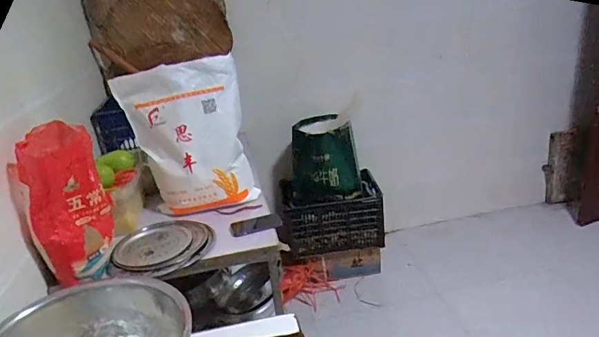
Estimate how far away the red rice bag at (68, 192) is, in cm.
111.7
